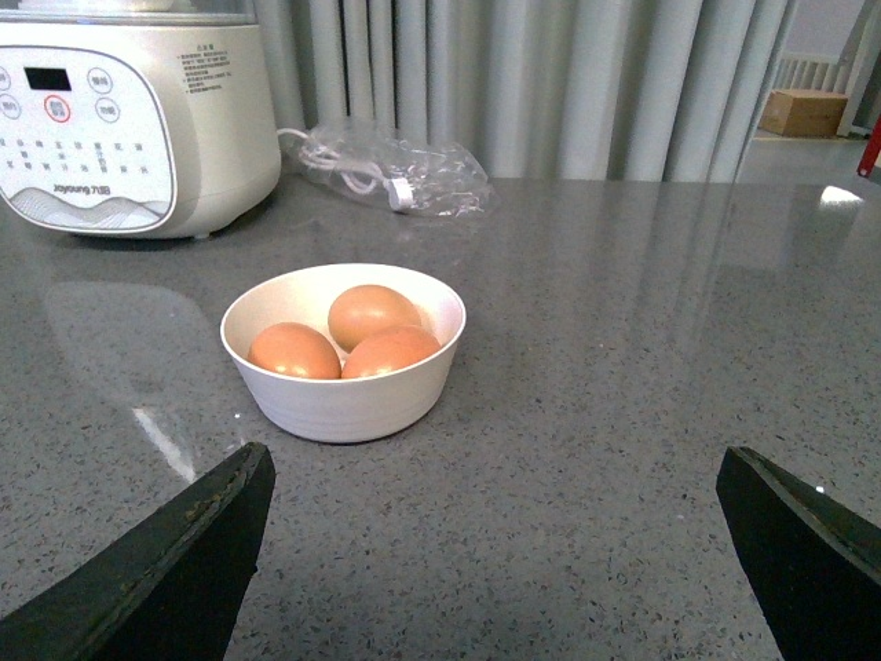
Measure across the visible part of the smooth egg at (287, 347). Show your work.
Real size ≈ 4.1 cm
Edges: (253, 341), (337, 358)
Size in pixels = √((337 - 253)² + (358 - 341)²) = 86 px
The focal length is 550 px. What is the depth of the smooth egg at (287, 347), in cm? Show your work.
Depth = focal length × real size / size in pixels = 550 × 4.1 / 86 = 26.2 cm
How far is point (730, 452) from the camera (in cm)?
9.9
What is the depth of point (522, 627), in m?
0.184
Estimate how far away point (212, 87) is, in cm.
41.7
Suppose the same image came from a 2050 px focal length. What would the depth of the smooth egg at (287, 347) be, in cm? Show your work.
Depth = focal length × real size / size in pixels = 2050 × 4.1 / 86 = 97.7 cm
